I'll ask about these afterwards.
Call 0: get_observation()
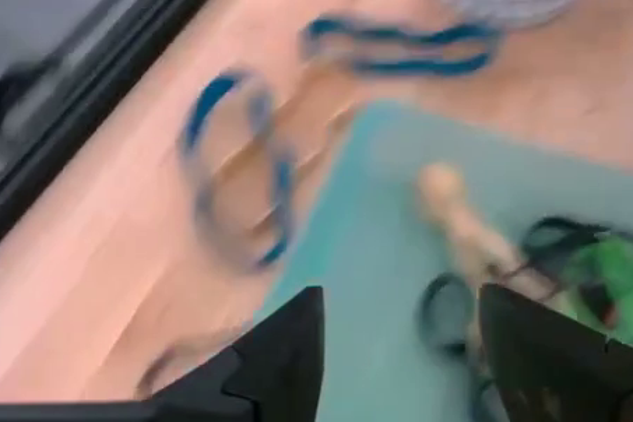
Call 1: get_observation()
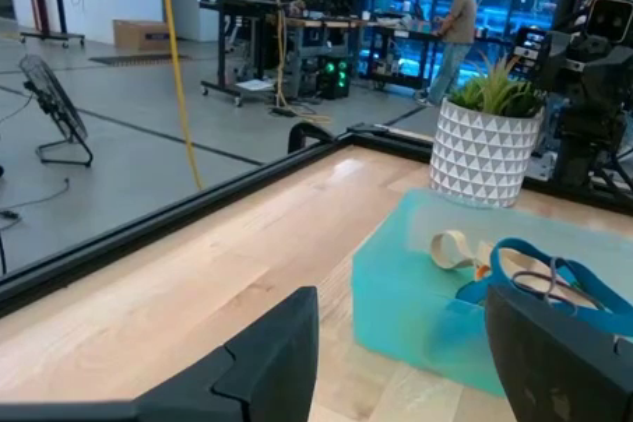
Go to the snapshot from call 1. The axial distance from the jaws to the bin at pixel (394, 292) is 166 millimeters.
